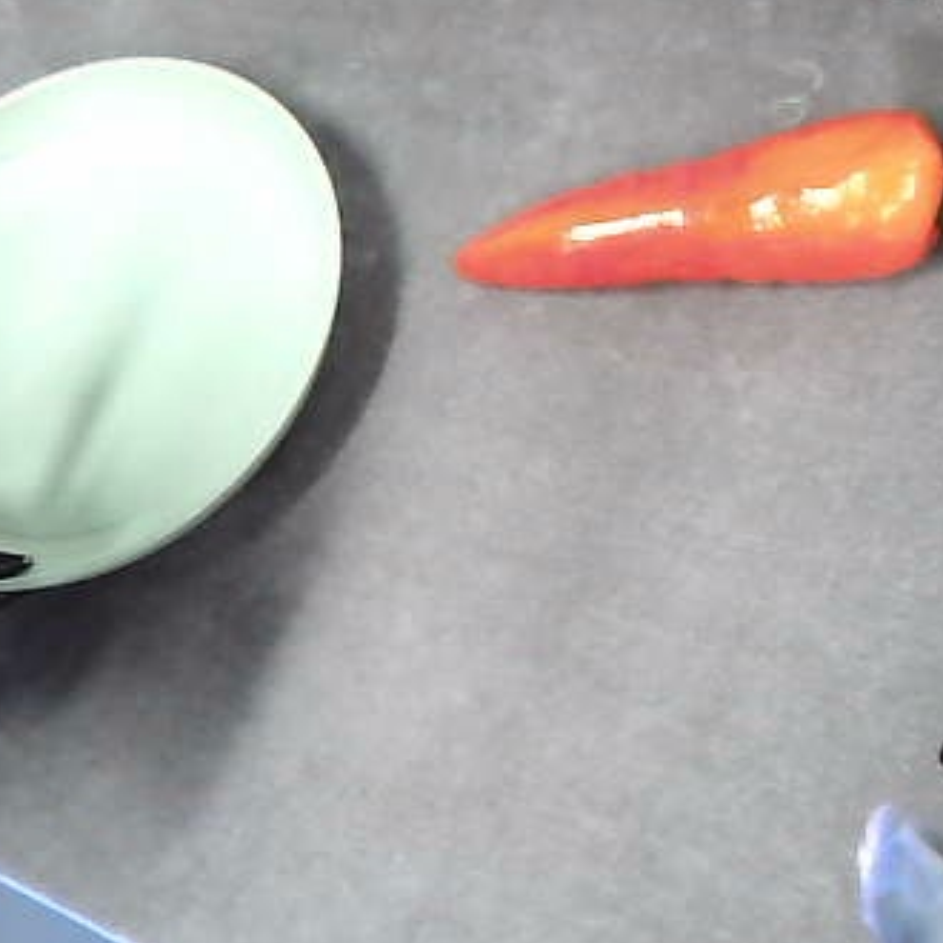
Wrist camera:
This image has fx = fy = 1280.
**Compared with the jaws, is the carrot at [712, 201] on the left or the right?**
Right.

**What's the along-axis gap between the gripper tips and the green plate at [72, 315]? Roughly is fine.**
0.34 metres.

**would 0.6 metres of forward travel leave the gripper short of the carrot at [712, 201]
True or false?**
False.

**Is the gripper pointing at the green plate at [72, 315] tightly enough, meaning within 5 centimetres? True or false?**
False.

